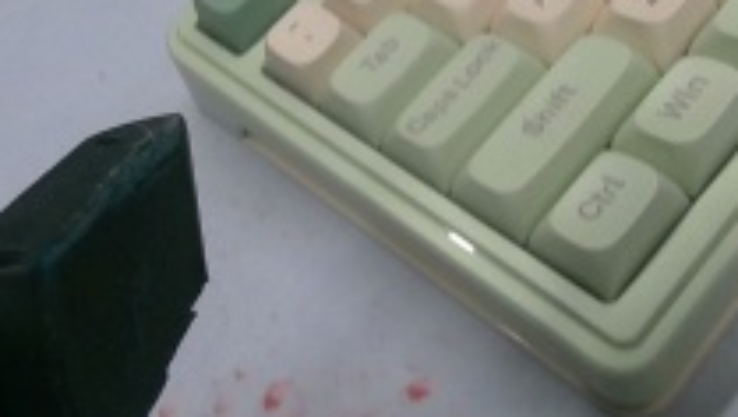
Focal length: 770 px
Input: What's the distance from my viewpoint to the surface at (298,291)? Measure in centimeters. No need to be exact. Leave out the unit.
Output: 17
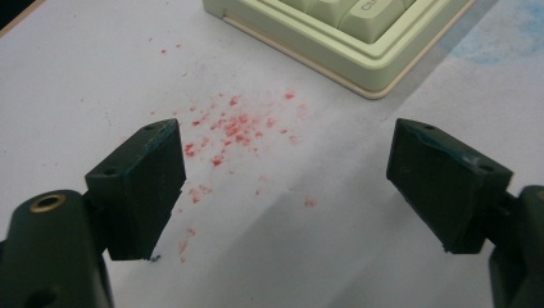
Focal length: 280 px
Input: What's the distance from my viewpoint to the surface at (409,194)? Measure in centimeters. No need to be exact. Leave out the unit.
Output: 9
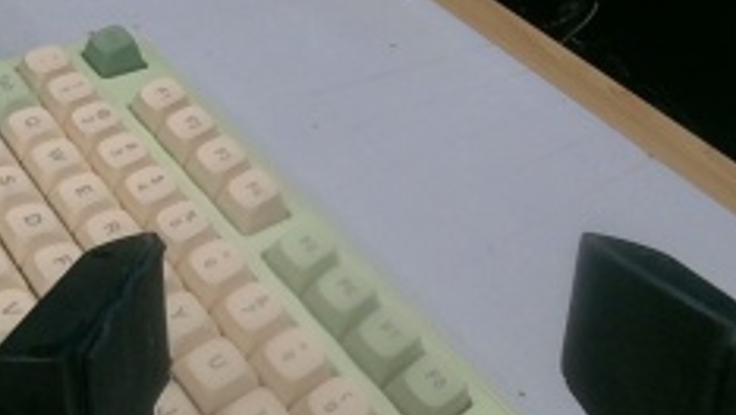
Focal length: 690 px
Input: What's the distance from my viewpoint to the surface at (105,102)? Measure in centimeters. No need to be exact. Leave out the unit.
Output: 25
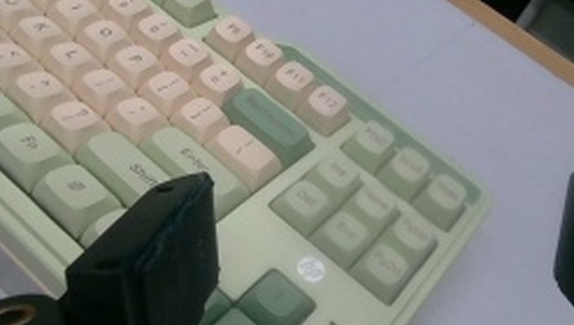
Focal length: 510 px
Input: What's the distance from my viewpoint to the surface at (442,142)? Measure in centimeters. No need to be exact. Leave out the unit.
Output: 29
